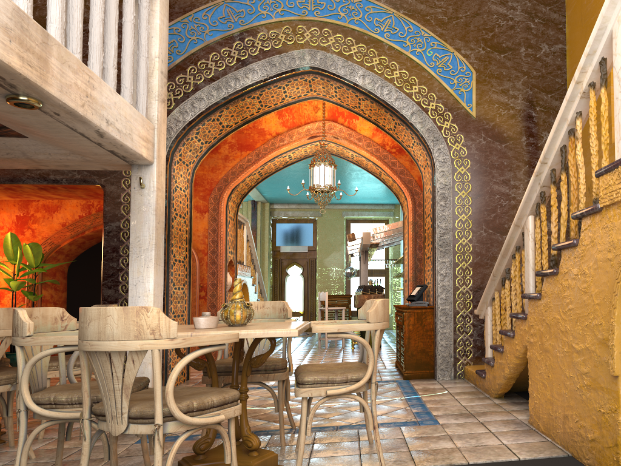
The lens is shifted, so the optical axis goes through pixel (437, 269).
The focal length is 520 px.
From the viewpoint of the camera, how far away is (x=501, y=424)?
470 cm

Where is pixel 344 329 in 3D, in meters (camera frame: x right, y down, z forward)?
(-0.60, 0.40, 3.50)

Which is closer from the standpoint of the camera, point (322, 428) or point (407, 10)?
point (322, 428)

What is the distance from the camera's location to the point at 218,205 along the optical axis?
997cm

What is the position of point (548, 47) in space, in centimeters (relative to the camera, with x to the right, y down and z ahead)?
(166, -337, 782)

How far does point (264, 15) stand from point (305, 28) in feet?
1.92

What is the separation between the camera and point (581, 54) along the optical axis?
24.1 ft

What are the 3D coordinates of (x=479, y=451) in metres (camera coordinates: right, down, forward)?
(0.36, 1.37, 3.92)

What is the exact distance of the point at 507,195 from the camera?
7593mm

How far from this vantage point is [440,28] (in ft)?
24.8

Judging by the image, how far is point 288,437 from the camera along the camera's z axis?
4435 mm

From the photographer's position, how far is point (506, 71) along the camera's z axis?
769 cm

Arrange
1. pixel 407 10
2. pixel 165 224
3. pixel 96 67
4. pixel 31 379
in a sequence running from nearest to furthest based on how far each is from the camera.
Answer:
pixel 31 379
pixel 96 67
pixel 165 224
pixel 407 10

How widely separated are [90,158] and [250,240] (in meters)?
8.50

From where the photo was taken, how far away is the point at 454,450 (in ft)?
13.0

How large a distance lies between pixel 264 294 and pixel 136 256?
10.4m

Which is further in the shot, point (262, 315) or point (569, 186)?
point (569, 186)

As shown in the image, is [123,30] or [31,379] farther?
[123,30]

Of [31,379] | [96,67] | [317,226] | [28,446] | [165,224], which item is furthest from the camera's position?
[317,226]

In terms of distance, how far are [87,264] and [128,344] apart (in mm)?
9540

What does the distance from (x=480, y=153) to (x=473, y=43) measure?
64.2 inches

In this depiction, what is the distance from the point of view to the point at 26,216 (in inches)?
372

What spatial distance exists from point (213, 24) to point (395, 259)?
33.3 feet
